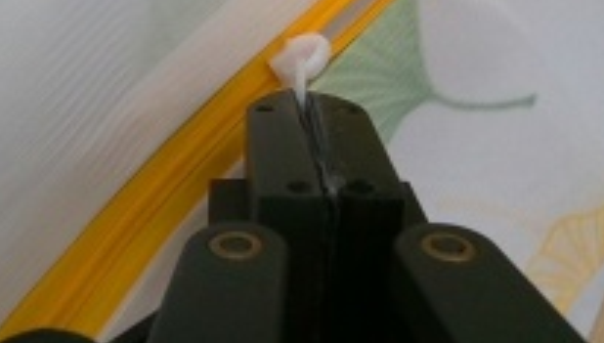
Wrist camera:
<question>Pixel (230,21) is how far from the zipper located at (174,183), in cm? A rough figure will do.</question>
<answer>Around 3 cm, point to point.</answer>
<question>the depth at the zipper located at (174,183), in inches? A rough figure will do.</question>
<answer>Its depth is about 4 in.</answer>
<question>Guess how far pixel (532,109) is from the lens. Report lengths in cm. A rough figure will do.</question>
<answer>I'd estimate 17 cm.</answer>
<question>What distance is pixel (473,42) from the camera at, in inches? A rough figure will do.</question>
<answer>6 in or so.</answer>
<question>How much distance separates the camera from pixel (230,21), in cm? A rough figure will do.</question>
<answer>It's roughly 12 cm from the lens.</answer>
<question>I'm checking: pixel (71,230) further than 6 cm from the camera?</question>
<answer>yes</answer>
